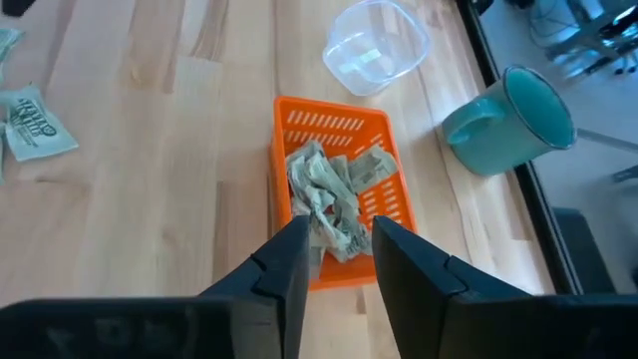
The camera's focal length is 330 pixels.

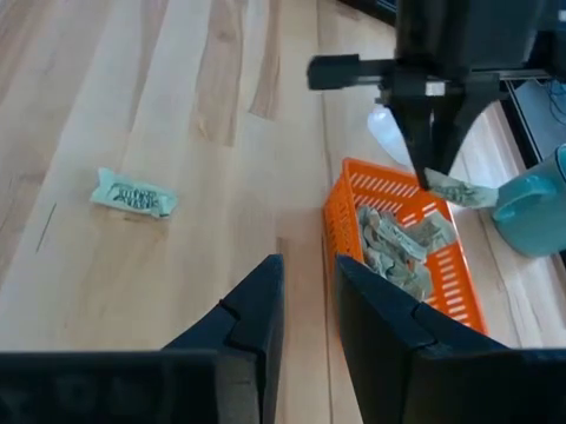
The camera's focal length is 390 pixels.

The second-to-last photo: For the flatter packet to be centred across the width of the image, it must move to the right.
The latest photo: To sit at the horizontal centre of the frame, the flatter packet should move right.
